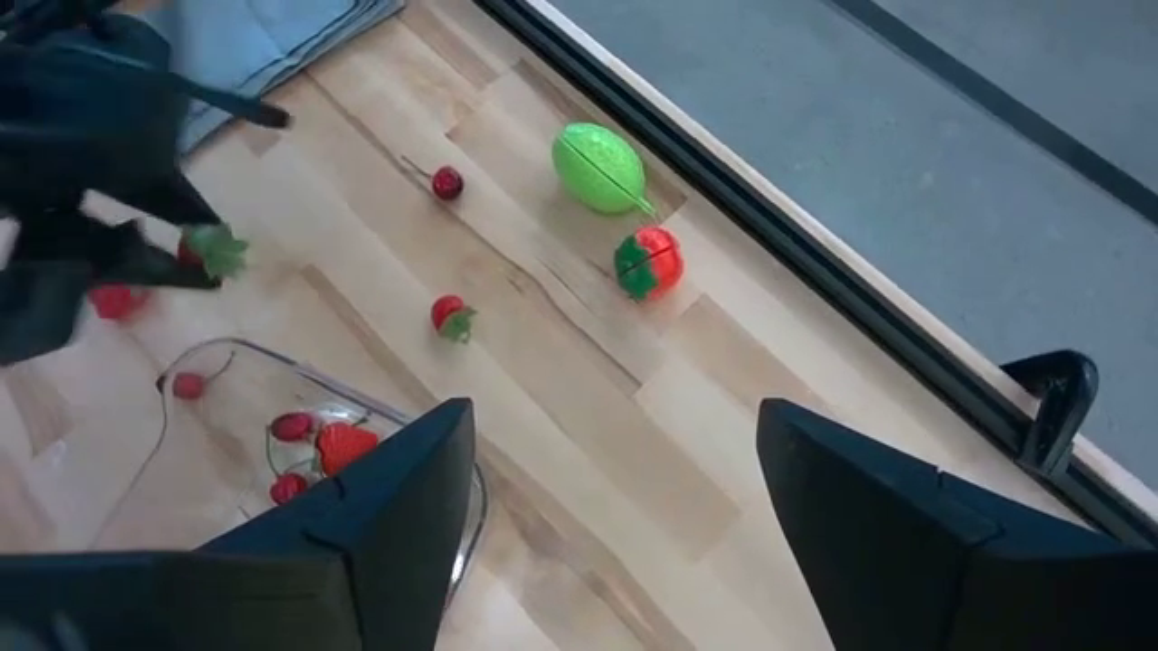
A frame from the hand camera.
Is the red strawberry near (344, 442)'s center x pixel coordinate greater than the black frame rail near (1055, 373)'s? no
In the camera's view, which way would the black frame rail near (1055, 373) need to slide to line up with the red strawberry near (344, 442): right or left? left
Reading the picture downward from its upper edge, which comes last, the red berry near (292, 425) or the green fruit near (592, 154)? the red berry
